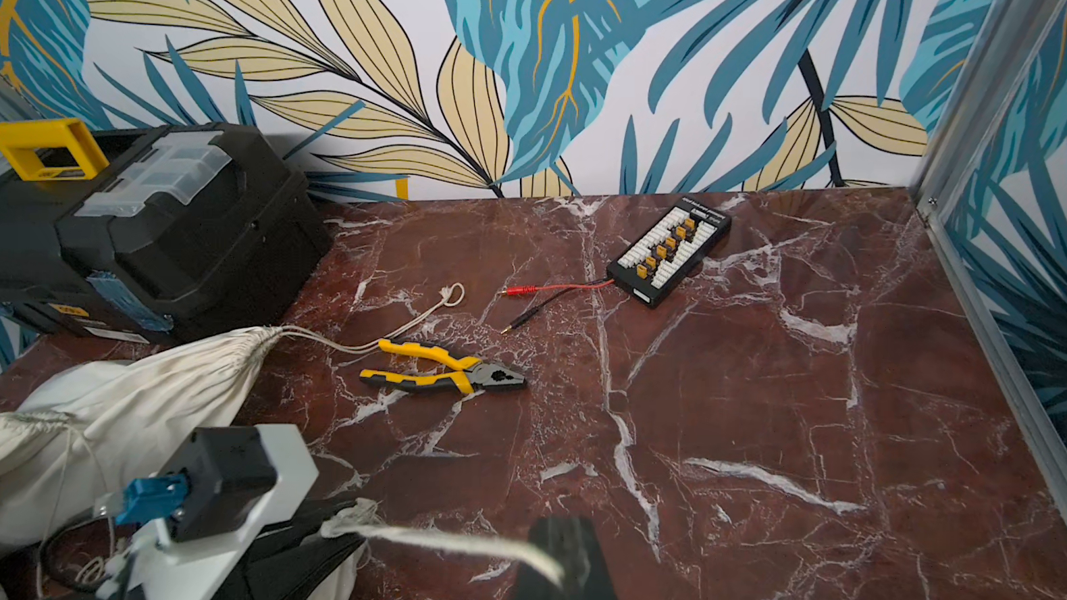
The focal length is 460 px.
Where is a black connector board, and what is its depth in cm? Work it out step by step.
Location: (671, 248)
Edge pixels: (650, 228), (691, 269)
Apparent span = √((691 - 650)² + (269 - 228)²) = 58 px
Physical span ≈ 6.7 cm
Distance from the camera = focal length × physical span / apparent span = 460 × 6.7 / 58 = 53.1 cm
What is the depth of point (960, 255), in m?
0.52
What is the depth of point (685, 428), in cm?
40.1
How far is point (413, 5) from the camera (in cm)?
49.3
